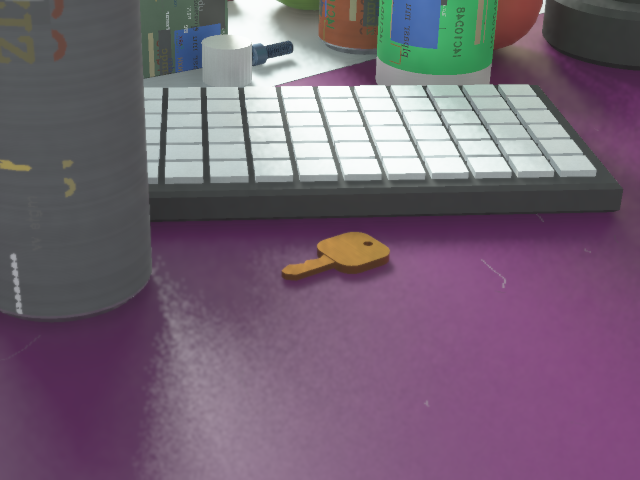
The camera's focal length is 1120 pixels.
The distance of the bolt at x=270, y=51 from the keyboard at x=366, y=153 is about 179 mm.
In this image, the depth of the bolt at x=270, y=51 is roughly 653 mm.
The range from the camera to the key at x=342, y=256 is 439 mm.
Between the keyboard at x=366, y=153 and the cap at x=226, y=61, the one that comes first in depth is the keyboard.
Point x=457, y=242 and point x=99, y=17 are 181 mm apart.
Relative to the camera, point x=457, y=242 sits at a depth of 461 mm.
The depth of point x=180, y=69 is 637 mm.
